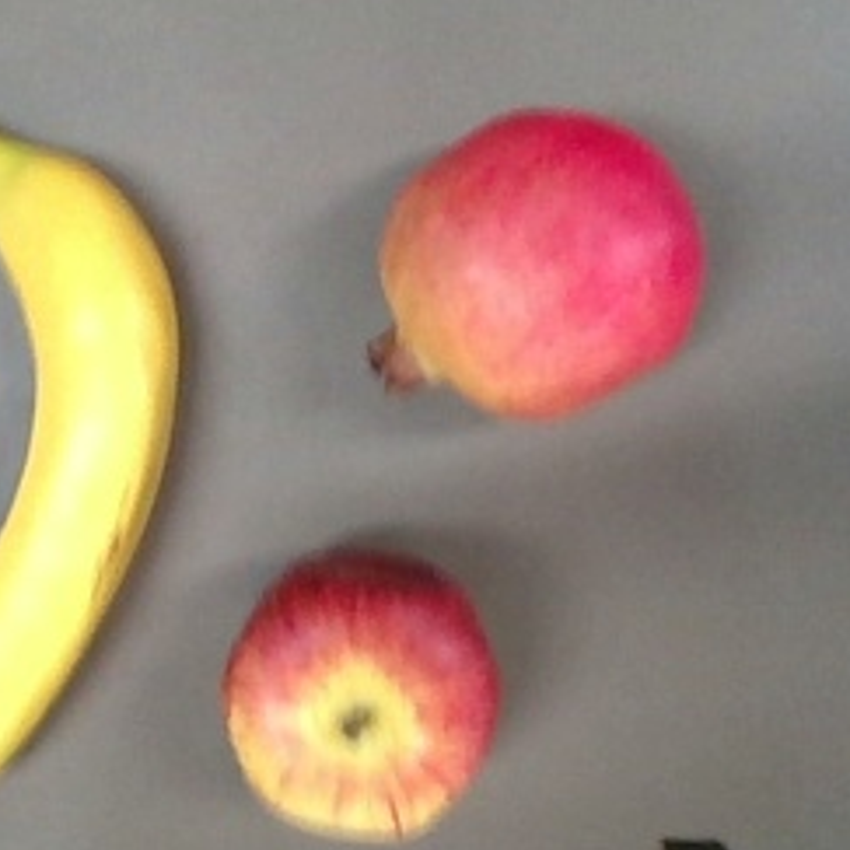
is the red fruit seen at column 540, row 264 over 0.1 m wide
No
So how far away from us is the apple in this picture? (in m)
0.323 m
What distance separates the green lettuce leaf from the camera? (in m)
Not found
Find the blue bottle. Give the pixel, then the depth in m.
Blue bottle not found
